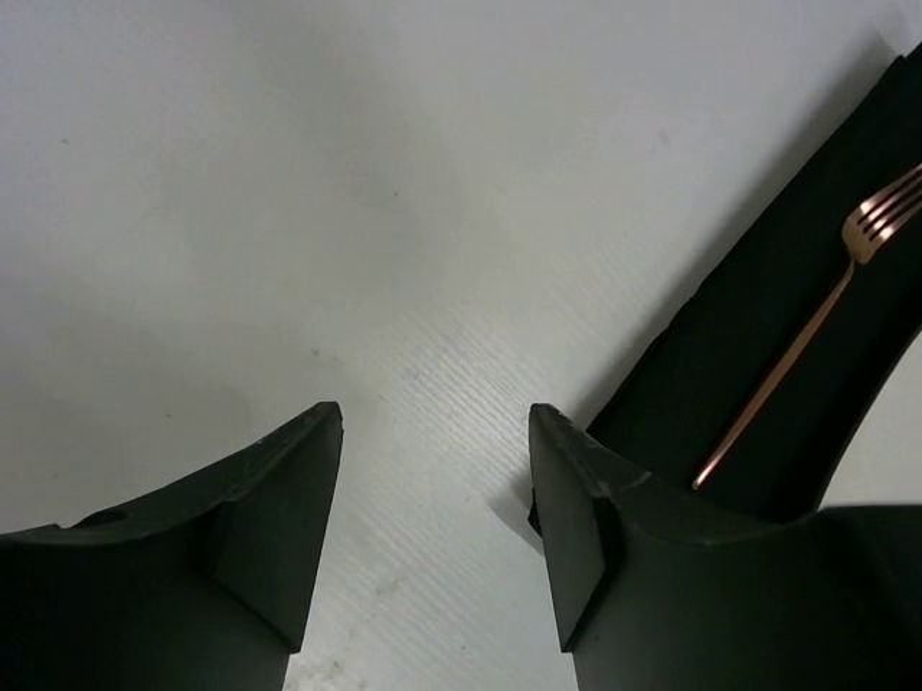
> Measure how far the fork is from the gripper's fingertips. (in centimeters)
27.5 centimetres
